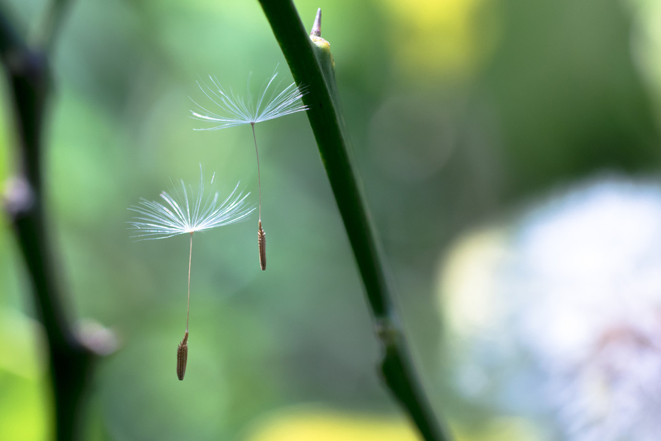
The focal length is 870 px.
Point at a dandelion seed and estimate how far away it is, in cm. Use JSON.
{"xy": [190, 224], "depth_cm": 7.7}
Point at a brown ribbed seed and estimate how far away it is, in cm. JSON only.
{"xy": [262, 246], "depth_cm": 6.3}
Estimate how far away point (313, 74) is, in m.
0.06
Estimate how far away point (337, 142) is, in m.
0.06
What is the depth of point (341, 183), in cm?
6.4
